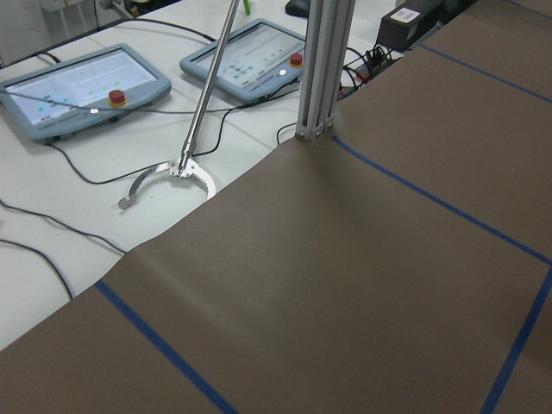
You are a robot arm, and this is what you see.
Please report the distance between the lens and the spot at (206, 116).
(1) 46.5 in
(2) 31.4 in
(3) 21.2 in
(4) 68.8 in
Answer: 2
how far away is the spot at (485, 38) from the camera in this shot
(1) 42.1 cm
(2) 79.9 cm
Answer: 2
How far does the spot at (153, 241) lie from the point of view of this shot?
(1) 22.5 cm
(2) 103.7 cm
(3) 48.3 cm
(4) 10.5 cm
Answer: 3
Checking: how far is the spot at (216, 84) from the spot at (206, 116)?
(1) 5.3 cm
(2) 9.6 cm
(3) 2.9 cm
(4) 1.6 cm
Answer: 2
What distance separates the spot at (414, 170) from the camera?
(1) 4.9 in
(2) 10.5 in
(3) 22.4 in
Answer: 3
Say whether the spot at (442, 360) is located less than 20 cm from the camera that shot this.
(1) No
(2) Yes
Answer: 1
